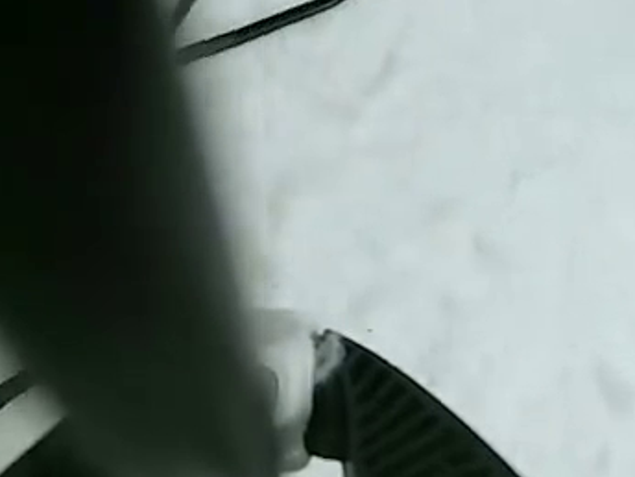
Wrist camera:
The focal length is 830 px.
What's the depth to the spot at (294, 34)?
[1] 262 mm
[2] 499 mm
1
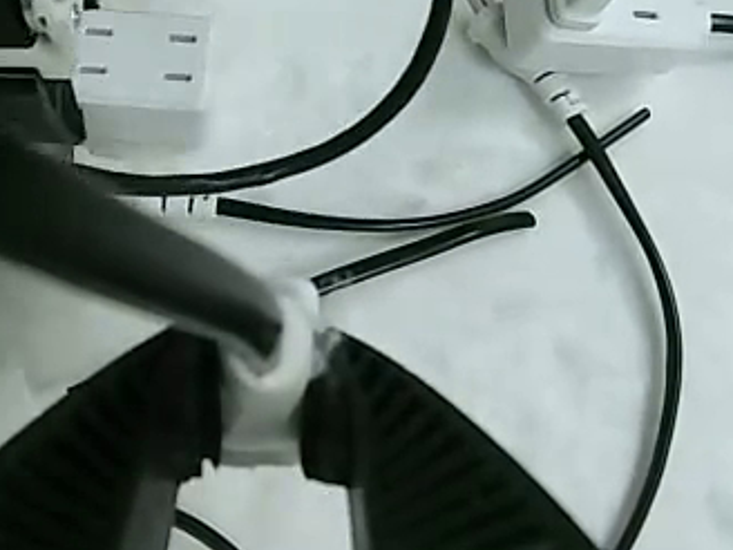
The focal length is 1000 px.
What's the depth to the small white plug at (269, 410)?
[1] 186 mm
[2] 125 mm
2
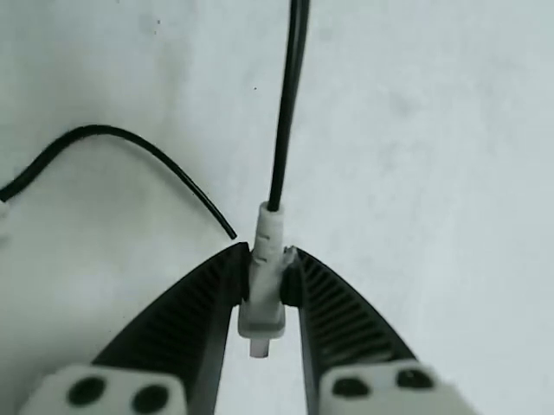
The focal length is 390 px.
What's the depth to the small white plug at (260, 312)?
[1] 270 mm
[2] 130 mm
2
